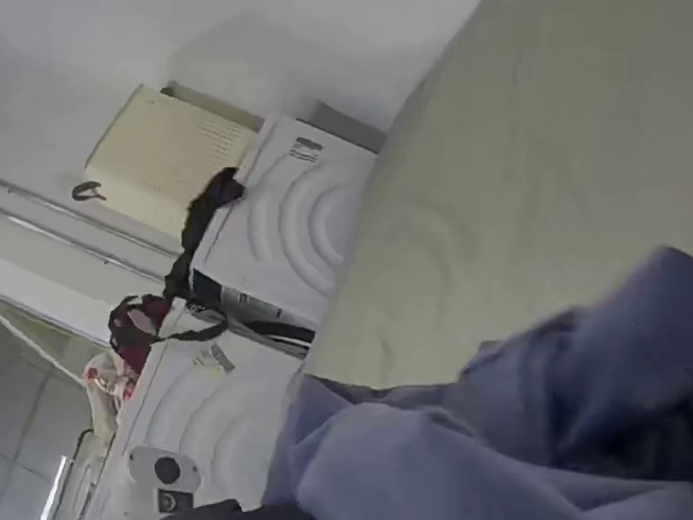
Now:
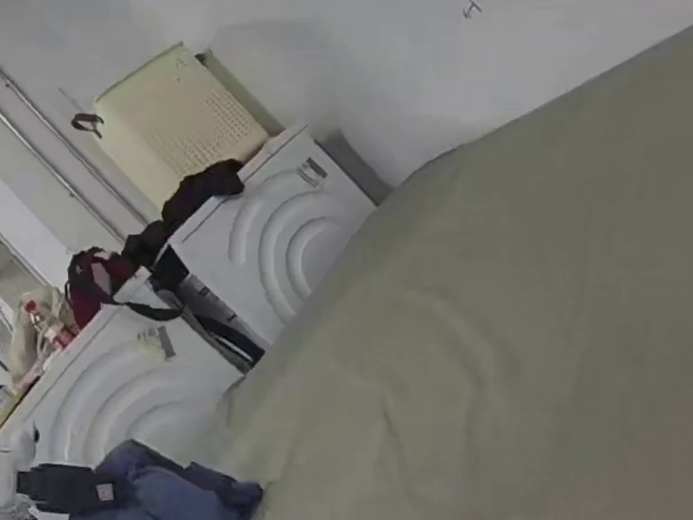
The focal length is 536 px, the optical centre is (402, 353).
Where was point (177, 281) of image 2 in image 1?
[215, 298]
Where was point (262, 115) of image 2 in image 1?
[243, 117]
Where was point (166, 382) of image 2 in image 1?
[235, 394]
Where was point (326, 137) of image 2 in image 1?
[308, 112]
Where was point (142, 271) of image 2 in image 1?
[177, 302]
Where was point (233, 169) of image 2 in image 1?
[229, 176]
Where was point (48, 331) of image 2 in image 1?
[117, 389]
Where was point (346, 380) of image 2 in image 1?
[361, 324]
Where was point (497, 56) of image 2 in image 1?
out of view
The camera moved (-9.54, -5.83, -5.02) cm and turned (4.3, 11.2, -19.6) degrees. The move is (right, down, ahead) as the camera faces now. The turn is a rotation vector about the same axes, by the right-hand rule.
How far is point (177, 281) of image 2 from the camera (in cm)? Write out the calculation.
Same point in image 1: (215, 298)
Lens distortion: too large to triangulate
Depth by eye ≈ 126.6 cm
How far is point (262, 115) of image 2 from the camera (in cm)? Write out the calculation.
Same point in image 1: (243, 117)
Lens distortion: too large to triangulate
Depth by eye ≈ 170.8 cm
